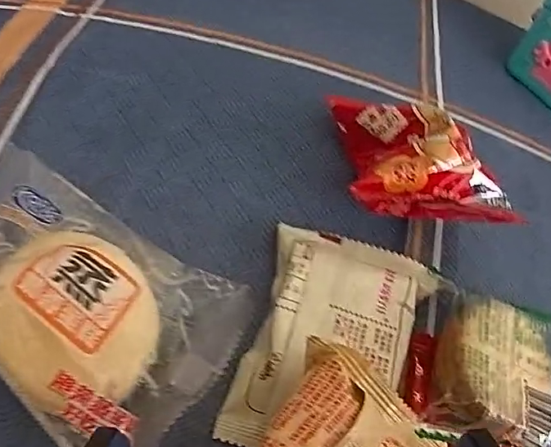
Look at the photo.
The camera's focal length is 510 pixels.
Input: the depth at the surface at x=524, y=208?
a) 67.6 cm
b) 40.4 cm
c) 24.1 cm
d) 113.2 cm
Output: c)
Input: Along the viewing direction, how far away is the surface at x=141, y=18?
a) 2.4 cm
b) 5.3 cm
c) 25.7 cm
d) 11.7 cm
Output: c)
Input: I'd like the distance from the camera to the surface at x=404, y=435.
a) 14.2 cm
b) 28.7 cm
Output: a)
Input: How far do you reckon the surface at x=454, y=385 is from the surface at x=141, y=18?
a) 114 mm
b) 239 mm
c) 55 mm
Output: b)
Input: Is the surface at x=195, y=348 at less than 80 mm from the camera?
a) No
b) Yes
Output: a)
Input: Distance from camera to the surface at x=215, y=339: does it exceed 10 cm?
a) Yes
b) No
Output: a)
